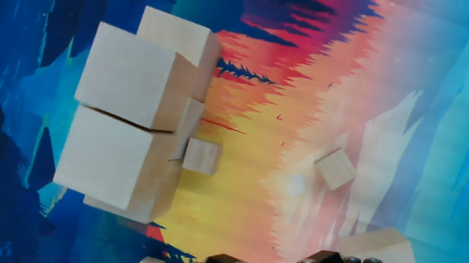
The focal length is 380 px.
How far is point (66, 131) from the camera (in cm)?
40.0
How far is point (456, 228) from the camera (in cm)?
39.4
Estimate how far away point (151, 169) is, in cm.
30.1
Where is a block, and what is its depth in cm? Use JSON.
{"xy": [137, 80], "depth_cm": 27.7}
